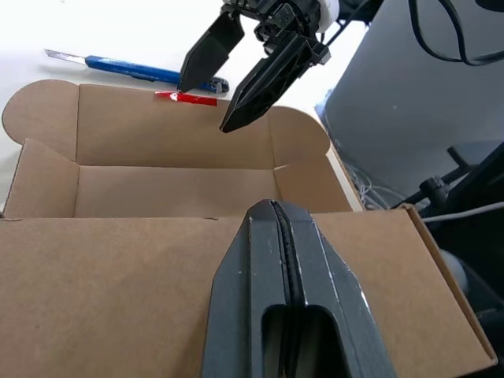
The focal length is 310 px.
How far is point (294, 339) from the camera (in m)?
0.062
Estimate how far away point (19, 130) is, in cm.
18.7
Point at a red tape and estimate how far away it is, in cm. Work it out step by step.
Pixel: (187, 98)
Edge pixels: (154, 93), (216, 103)
Span in pixels = sqrt((216 - 154)^2 + (103 - 93)^2) = 63 px
True span ≈ 4.7 cm
Distance = focal length * true span / span in pixels = 310 * 4.7 / 63 = 23.1 cm
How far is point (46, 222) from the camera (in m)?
0.098
